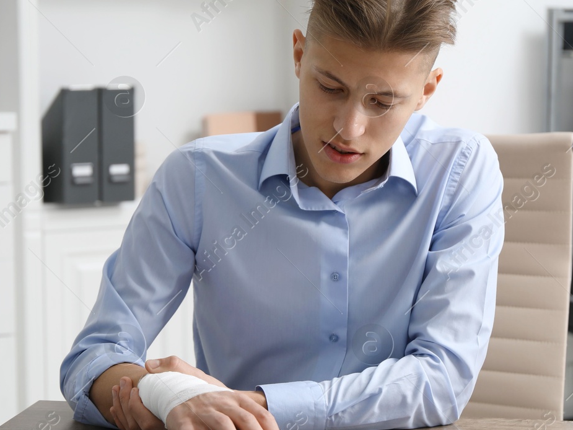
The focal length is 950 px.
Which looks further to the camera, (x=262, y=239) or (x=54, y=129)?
(x=54, y=129)

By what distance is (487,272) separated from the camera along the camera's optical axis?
1337 mm

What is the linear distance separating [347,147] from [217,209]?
256mm

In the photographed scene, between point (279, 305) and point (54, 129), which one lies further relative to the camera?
point (54, 129)

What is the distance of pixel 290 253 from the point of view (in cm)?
139

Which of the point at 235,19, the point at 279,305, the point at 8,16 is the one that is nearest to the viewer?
the point at 279,305

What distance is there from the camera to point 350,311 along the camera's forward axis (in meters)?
1.39

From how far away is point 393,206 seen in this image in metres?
1.42

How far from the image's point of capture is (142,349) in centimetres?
133

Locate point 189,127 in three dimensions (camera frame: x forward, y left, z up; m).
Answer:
(3.25, 0.33, 0.30)

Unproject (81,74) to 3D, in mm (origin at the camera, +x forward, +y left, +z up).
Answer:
(3063, 662, 455)

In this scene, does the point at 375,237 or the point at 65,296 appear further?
the point at 65,296

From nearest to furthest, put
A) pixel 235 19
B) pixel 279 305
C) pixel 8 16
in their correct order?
pixel 279 305 → pixel 8 16 → pixel 235 19

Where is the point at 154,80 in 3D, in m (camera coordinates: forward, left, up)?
(3.16, 0.44, 0.45)

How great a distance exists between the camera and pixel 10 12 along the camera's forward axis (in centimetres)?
276

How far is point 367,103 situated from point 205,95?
206 centimetres

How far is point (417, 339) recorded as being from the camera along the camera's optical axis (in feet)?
4.23

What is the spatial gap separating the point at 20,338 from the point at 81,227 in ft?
1.23

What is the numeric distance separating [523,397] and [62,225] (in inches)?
63.5

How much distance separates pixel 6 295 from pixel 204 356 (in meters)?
1.32

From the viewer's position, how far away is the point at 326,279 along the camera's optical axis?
54.3 inches

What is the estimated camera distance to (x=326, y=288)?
4.52 ft

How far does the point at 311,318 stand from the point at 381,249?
0.14 m
